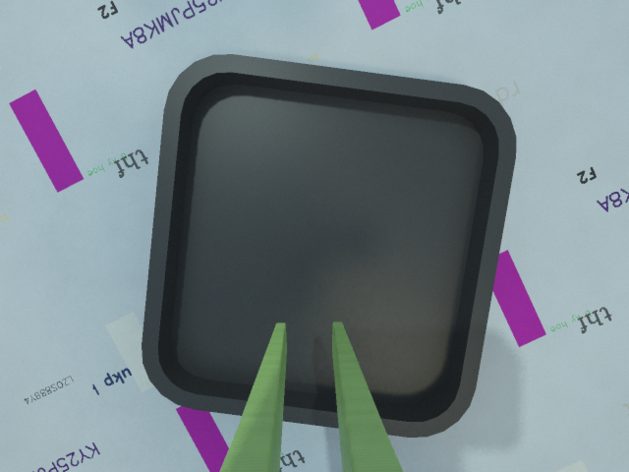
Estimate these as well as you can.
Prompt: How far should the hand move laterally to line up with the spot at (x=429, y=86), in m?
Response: right 0.050 meters

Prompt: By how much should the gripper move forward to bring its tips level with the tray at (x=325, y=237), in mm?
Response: 51 millimeters

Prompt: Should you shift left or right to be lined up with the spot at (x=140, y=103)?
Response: left

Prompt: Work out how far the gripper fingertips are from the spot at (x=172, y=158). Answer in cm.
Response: 9.0 centimeters

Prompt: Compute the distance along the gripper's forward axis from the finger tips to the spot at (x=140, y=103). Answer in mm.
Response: 77 millimeters

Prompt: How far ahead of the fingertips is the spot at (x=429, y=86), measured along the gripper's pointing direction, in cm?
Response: 5.9 centimeters

